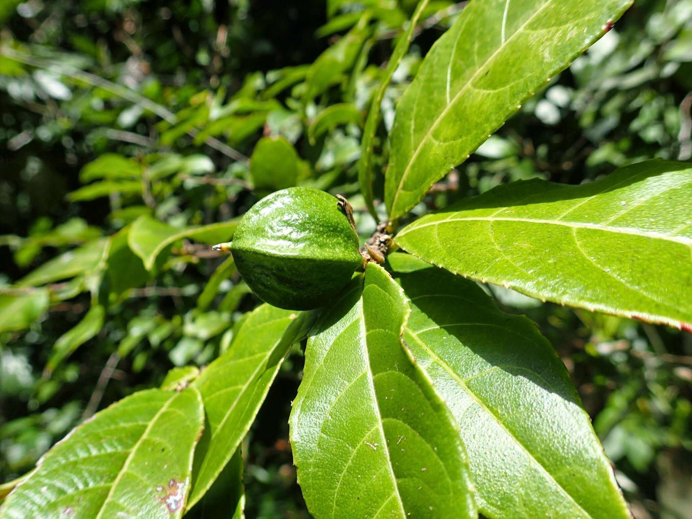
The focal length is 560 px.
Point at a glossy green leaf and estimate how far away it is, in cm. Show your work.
Pixel: (241, 386)
Edge pixels: (190, 502), (278, 309)
Span in the image = √((278 − 190)² + (502 − 309)²) = 212 px
Real span ≈ 4.4 cm
Distance = focal length × real span / span in the image = 560 × 4.4 / 212 = 11.6 cm
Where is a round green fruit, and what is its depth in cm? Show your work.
Pixel: (295, 248)
Edge pixels: (230, 246), (359, 252)
Span in the image = √((359 − 230)² + (252 − 246)²) = 129 px
Real span ≈ 2.4 cm
Distance = focal length × real span / span in the image = 560 × 2.4 / 129 = 10.4 cm
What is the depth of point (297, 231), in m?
0.102
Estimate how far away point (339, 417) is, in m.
0.095
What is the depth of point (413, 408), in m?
0.089
